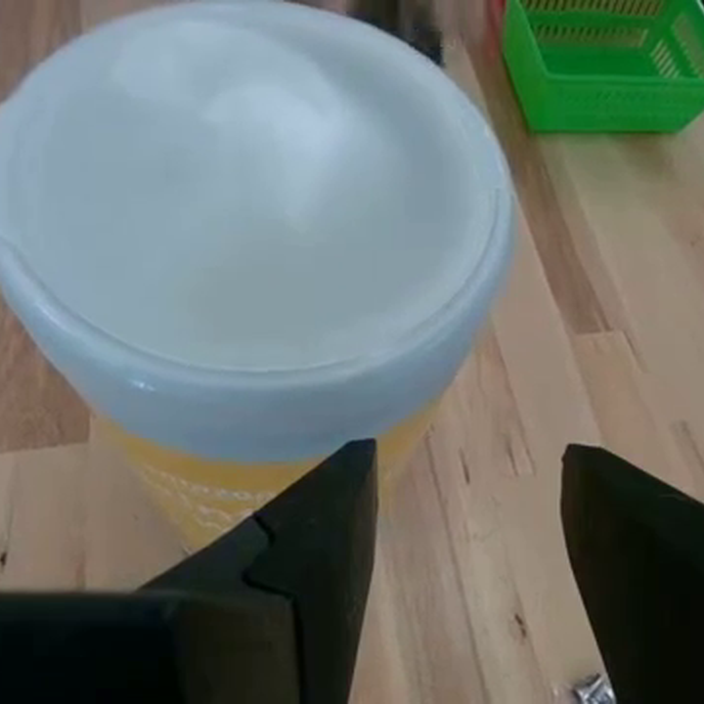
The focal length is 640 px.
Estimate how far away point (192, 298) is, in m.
0.112
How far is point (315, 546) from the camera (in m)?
0.068
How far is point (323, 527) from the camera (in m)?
0.072
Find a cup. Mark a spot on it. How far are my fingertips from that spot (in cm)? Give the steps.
Where the fingertips would meet: at (472, 463), depth ~ 10.9 cm
Cup: at (245, 192), depth ~ 12.5 cm
Ahead = object depth - fingertip depth = 12.5 - 10.9 = 1.6 cm
Right of the fingertips ~ -4.3 cm
Down from the fingertips ~ -5.0 cm
Distance = sqrt(ahead**2 + right**2 + down**2) = sqrt(1.6**2 + (-4.3)**2 + (-5.0)**2) = 6.8 cm
